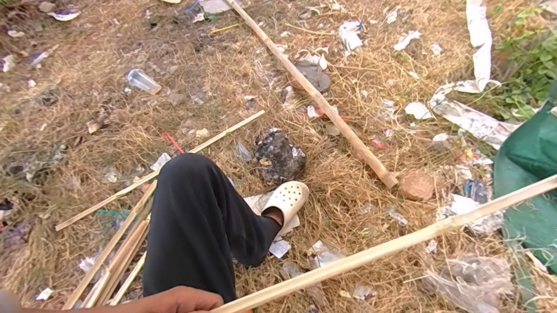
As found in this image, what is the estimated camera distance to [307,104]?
113.4 centimetres

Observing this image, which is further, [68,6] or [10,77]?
[68,6]

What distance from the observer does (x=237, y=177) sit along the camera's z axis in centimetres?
94.0

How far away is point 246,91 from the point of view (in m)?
1.226

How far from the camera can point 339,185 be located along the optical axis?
0.878 metres

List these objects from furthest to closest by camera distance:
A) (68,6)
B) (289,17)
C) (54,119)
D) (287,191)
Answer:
(68,6)
(289,17)
(54,119)
(287,191)

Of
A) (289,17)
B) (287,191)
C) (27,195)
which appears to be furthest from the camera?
(289,17)

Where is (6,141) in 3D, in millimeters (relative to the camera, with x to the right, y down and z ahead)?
(-1280, -69, 1176)

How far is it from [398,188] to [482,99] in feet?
2.039

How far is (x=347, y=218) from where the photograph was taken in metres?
0.812

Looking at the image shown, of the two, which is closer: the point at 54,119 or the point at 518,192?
the point at 518,192

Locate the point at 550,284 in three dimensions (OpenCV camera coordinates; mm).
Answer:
(715, 336, 657)

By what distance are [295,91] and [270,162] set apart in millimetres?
456

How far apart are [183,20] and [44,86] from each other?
920mm

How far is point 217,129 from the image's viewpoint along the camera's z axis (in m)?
1.084

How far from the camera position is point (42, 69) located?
1.593 metres

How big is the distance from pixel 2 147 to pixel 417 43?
202.1 cm

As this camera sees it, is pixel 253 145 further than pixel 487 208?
Yes

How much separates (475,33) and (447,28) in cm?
13.2

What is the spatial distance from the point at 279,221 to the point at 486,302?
567 millimetres

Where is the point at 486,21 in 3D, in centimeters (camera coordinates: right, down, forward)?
(95.4, -61.7, 114.4)

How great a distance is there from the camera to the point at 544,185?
337 millimetres

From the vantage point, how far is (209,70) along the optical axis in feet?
4.196
